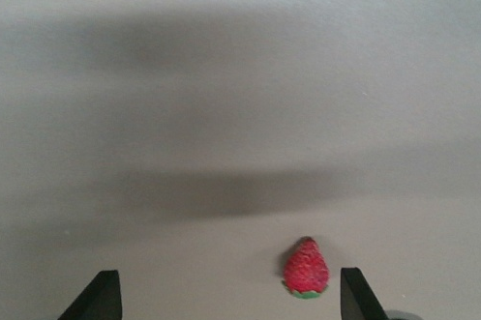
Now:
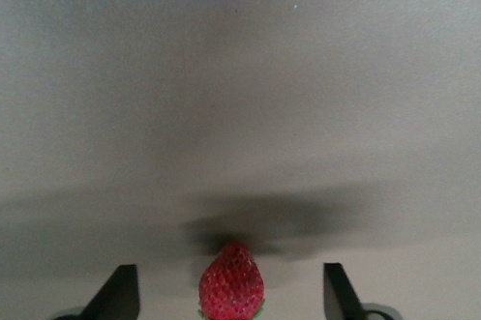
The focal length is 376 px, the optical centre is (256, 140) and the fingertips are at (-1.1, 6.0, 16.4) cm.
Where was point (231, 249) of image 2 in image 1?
[307, 244]
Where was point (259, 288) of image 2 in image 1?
[326, 271]
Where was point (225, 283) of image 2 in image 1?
[306, 265]
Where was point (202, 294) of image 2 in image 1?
[288, 273]
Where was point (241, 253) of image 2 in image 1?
[314, 247]
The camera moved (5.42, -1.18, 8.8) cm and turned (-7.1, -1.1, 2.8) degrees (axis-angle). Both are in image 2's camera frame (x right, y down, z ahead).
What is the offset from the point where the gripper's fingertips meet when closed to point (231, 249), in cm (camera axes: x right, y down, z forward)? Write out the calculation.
In image 1: (307, 244)
Lens distortion: small
Corrected for the turn = (307, 244) rotated by (7.1, 1.1, -2.8) degrees = (317, 193)
Disparity in x = 317 − 231 = 86 px
Pixels from centre = 317 − 256 = 61 px
Depth = (focal length × move right − pixels from centre × move ahead) / disparity = (376 × 5.42 − 61 × 8.8) / 86 = (2037.92 − 536.8) / 86 = 1501.12 / 86 = 17.5 cm
Right of the camera = (x − centre x) × depth / focal length = (231 − 256) × 17.5 / 376 = -1.2 cm
Down from the camera = (y − centre y) × depth / focal length = (249 − 140) × 17.5 / 376 = 5.1 cm
From the fingertips = (right, down, depth) − fingertips = (-1.2, 5.1, 17.5) − (-1.1, 6.0, 16.4) = (-0.1, -0.9, 1.1) cm
Between the fingers? maybe
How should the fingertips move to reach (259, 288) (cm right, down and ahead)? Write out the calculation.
In image 1: (326, 271)
Lens distortion: small
Corrected for the turn = (326, 271) rotated by (7.1, 1.1, -2.8) degrees = (336, 217)
Disparity in x = 336 − 259 = 77 px
Pixels from centre = 336 − 256 = 80 px
Depth = (focal length × move right − pixels from centre × move ahead) / disparity = (376 × 5.42 − 80 × 8.8) / 77 = (2037.92 − 704) / 77 = 1333.92 / 77 = 17.3 cm
Right of the camera = (x − centre x) × depth / focal length = (259 − 256) × 17.3 / 376 = 0.1 cm
Down from the camera = (y − centre y) × depth / focal length = (288 − 140) × 17.3 / 376 = 6.8 cm
From the fingertips = (right, down, depth) − fingertips = (0.1, 6.8, 17.3) − (-1.1, 6.0, 16.4) = (1.2, 0.8, 0.9) cm
Between the fingers? maybe
